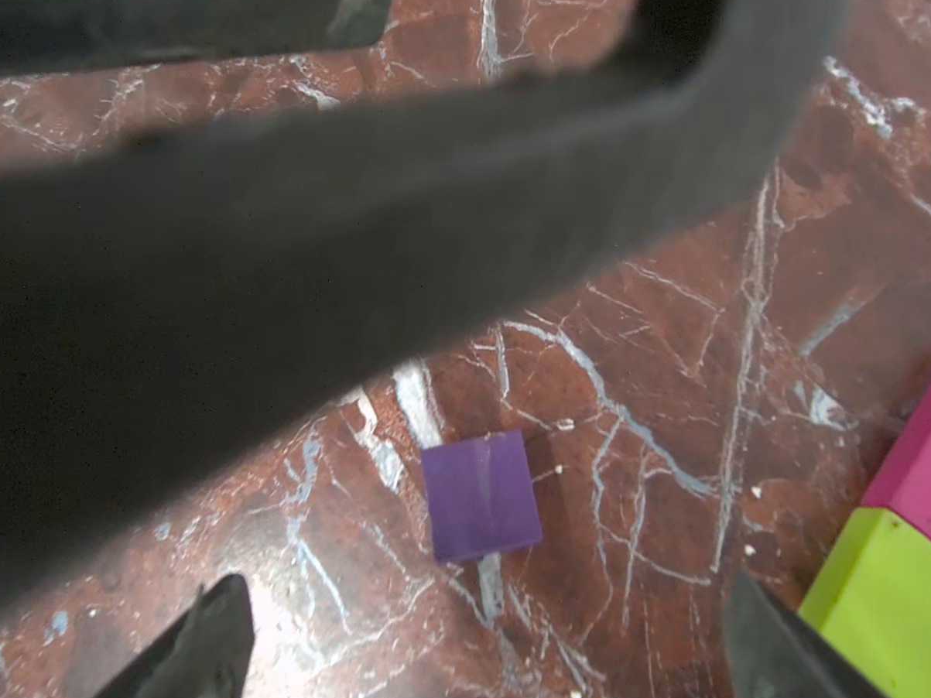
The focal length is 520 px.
Aligning the TCP with the yellow block at x=896, y=602 requires a shift to the right.
Measured along the approach axis, the fingertips are short of the yellow block at x=896, y=602 by 0.02 m.
The distance separating the purple block at x=478, y=480 from the fingertips is 0.05 m.
Aiming the end effector at the yellow block at x=896, y=602 requires, in the camera image, a move down.
